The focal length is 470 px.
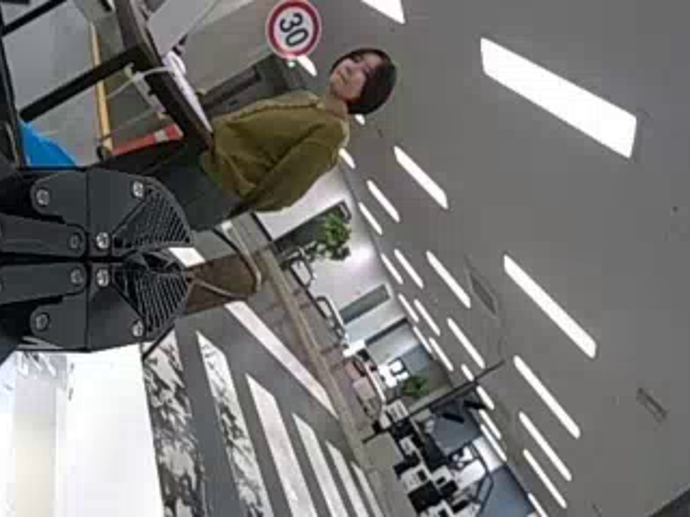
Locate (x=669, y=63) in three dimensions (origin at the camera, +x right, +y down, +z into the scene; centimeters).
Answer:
(139.7, -84.2, 200.5)

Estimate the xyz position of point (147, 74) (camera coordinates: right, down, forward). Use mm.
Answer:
(-502, -470, 1179)

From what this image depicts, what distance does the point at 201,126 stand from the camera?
1.309 m

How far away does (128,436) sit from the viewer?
1.807 ft

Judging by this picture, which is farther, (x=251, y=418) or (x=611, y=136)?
(x=251, y=418)

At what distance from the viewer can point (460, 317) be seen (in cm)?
745.1

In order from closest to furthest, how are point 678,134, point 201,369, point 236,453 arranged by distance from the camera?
point 678,134, point 236,453, point 201,369

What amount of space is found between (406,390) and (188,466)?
5.893m

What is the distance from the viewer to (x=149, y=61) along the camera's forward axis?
117.5 cm

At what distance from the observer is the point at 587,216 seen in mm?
3204

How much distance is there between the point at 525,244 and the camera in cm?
437.4

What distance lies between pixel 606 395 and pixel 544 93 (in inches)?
124.91

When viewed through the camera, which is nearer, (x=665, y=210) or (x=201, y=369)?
(x=665, y=210)

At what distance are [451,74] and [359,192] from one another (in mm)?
3844

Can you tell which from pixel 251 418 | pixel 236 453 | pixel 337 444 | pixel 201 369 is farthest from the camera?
pixel 337 444

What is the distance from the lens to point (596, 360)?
14.121 feet

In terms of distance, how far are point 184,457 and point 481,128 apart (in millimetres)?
3323

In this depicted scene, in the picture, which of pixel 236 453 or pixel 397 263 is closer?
pixel 236 453

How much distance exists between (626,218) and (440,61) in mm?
2093

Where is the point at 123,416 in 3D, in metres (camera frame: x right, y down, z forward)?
(-0.268, 0.192, 0.564)

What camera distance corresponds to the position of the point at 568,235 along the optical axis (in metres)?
3.588

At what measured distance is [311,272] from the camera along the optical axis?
757.0cm

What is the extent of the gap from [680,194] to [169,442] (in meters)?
2.757
